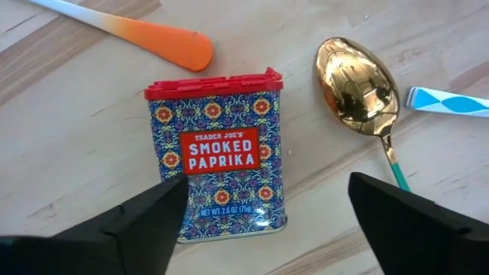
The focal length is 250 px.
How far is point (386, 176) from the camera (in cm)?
18.1
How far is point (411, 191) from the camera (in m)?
0.186
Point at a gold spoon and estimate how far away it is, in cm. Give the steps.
Position in the image: (359, 86)
Edge pixels: (352, 129), (397, 89)
Apparent size = sqrt((397 - 352)**2 + (129 - 89)**2) = 60 px
Actual size ~ 3.8 cm
Distance from the camera = focal length * actual size / apparent size = 250 * 3.8 / 60 = 15.8 cm
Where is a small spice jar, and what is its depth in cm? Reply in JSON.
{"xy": [216, 113], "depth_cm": 11.2}
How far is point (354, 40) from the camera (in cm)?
15.5
